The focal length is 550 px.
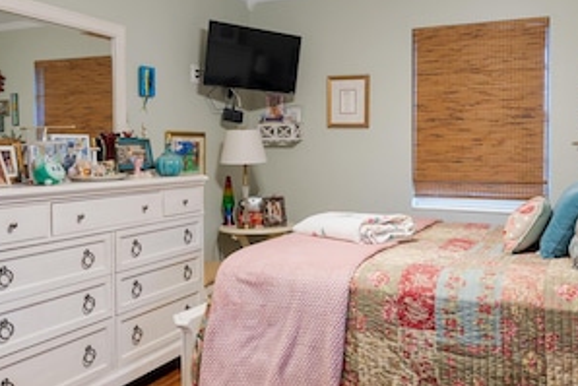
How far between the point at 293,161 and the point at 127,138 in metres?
1.56

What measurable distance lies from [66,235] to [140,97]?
1.31 m

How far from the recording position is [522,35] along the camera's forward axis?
3579 mm

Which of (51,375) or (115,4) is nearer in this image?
(51,375)

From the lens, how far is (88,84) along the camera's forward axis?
313cm

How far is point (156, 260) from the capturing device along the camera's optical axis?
298 centimetres

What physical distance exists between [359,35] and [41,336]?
9.72 feet

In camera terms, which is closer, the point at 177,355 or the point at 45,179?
the point at 45,179

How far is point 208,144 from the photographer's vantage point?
13.8 ft

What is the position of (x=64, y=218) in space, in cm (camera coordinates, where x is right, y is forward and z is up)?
(-96, 246, -11)

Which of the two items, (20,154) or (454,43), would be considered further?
(454,43)

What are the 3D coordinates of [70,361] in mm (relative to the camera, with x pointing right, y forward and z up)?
(-952, 2519, -741)

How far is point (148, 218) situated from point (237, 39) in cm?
174

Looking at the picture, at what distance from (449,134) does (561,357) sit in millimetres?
2442

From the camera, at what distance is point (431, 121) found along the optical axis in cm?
391

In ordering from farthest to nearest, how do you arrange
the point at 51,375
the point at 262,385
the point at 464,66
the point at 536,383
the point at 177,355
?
the point at 464,66 → the point at 177,355 → the point at 51,375 → the point at 262,385 → the point at 536,383

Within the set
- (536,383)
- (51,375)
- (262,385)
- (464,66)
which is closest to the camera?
(536,383)

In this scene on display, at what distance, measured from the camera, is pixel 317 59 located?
4.30 metres

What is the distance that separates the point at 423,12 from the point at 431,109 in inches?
27.8

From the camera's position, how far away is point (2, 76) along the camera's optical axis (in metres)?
2.67

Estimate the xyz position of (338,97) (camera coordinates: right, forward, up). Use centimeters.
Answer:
(40, 423, 74)

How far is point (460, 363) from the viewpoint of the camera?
1.75 meters

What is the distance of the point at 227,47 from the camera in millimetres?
4028
